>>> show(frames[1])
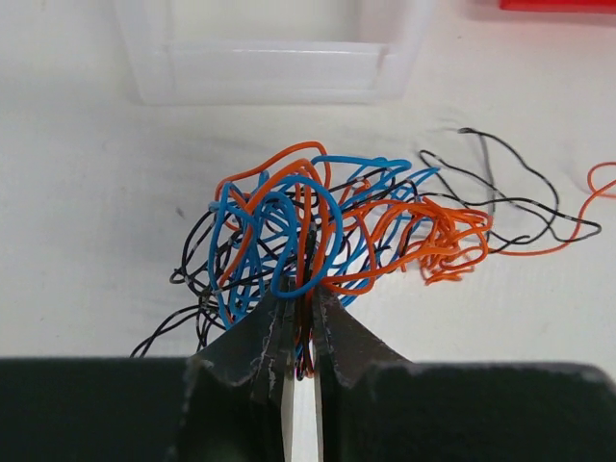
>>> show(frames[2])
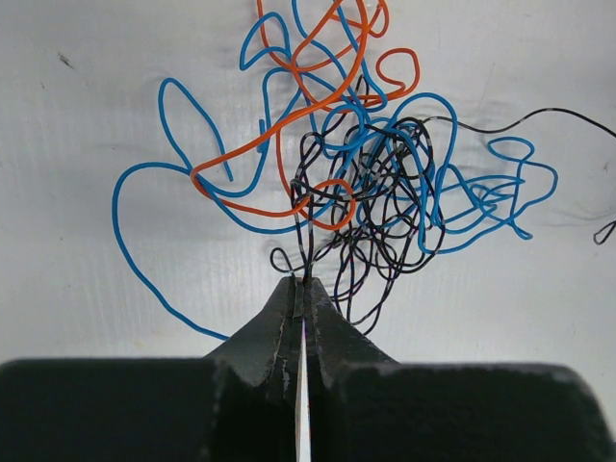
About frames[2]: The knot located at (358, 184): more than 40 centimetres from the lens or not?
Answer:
no
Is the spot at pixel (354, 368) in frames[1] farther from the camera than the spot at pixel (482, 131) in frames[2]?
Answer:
no
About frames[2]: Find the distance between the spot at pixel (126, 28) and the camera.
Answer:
17.6 centimetres
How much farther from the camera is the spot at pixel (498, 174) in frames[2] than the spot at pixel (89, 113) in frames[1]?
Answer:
3.8 centimetres
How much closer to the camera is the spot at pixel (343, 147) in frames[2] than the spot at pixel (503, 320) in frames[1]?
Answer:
4.2 centimetres
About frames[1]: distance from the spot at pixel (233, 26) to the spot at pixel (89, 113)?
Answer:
8.4 centimetres
